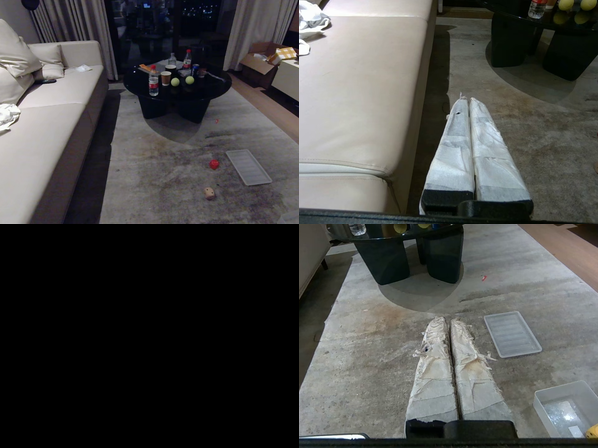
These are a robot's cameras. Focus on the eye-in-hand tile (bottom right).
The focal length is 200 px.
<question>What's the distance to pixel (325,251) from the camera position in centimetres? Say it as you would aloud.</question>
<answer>One hundred forty-nine centimetres.</answer>
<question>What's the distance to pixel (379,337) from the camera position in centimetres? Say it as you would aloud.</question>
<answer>One hundred four centimetres.</answer>
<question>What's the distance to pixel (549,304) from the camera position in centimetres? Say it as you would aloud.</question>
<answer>One hundred twelve centimetres.</answer>
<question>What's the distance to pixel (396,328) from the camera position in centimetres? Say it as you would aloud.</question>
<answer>One hundred seven centimetres.</answer>
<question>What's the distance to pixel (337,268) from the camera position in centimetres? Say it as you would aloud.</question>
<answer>One hundred sixty-four centimetres.</answer>
